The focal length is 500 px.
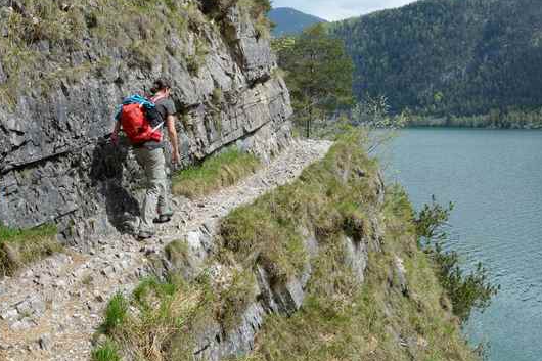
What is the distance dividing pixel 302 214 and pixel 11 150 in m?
7.25

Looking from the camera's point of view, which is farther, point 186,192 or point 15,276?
point 186,192

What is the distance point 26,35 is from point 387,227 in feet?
55.1

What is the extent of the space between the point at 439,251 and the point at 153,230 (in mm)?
26425

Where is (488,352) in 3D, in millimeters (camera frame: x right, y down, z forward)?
(11858, 9348, 27233)

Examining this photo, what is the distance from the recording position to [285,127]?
20694 mm

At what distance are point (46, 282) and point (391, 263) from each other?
12831 mm

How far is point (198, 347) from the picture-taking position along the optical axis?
8426mm

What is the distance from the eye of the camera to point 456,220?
4942cm

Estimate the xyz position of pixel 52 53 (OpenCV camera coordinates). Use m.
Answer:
(-4.23, -2.46, 9.76)

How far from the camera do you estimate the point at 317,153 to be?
783 inches

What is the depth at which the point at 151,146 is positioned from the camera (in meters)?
9.62

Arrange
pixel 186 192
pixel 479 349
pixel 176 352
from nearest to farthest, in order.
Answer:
pixel 176 352 < pixel 186 192 < pixel 479 349

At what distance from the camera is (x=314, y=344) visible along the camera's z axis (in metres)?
10.9

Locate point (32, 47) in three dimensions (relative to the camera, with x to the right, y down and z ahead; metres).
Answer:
(-4.50, -2.52, 9.52)

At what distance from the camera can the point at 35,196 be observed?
885cm

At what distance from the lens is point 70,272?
8341mm

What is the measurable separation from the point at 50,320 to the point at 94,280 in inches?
43.8

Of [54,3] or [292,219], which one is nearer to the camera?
[54,3]

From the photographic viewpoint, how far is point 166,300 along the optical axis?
8.24 m

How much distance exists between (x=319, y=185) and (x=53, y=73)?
28.4 ft

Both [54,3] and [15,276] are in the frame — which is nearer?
[15,276]

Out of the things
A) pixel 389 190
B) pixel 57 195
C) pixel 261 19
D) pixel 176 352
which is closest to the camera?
pixel 176 352
